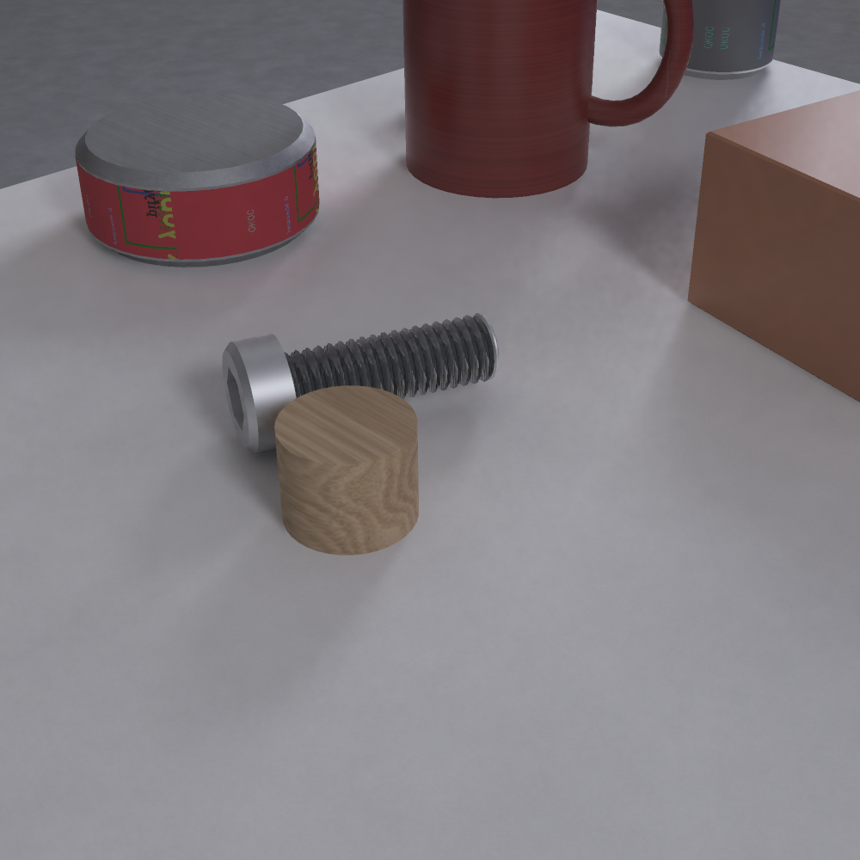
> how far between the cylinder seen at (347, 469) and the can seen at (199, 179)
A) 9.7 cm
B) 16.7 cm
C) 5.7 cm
B
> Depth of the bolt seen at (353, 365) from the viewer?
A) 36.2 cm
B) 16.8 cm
A
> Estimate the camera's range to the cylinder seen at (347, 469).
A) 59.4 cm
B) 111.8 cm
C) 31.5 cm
C
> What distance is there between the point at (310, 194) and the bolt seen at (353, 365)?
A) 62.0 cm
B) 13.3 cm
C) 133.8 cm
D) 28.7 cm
B
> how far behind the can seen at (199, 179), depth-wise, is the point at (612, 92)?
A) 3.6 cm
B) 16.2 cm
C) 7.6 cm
B
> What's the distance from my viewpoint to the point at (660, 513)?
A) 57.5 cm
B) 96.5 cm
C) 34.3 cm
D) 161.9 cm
C
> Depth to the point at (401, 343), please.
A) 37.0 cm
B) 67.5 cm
A
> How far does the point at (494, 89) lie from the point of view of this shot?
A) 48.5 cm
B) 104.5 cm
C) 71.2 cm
A
